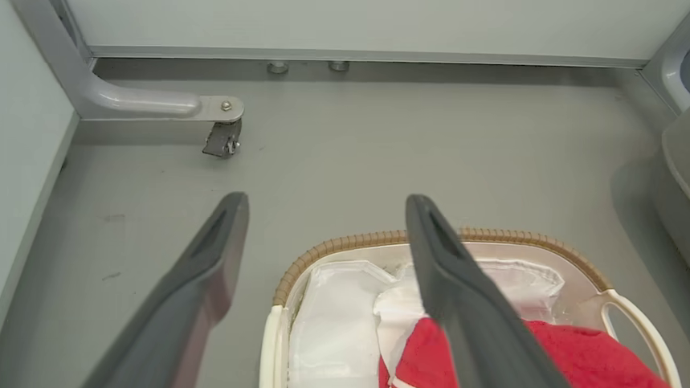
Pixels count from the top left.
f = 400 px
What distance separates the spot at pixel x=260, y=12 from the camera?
53.2 cm.
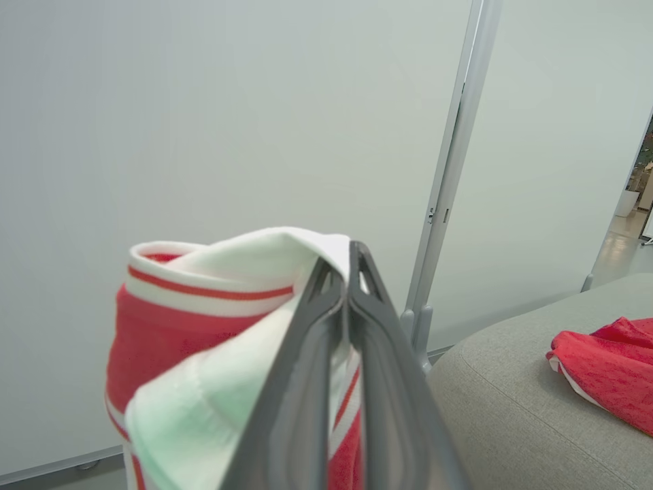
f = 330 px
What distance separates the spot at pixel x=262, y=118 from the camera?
48.9 cm.
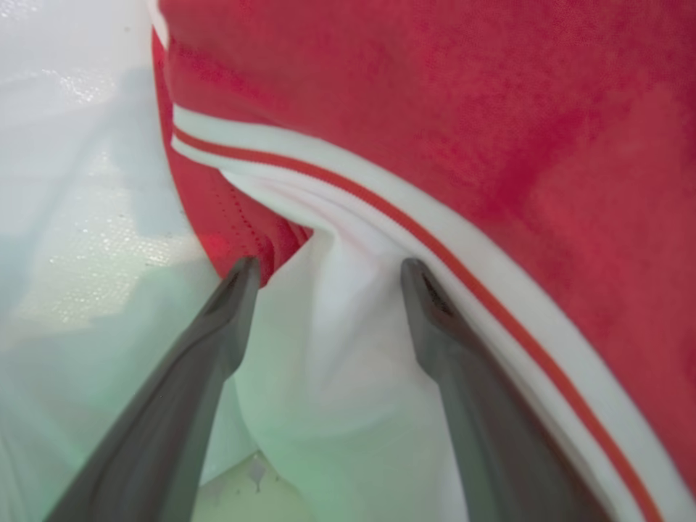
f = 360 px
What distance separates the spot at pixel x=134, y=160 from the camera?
11.0 cm.
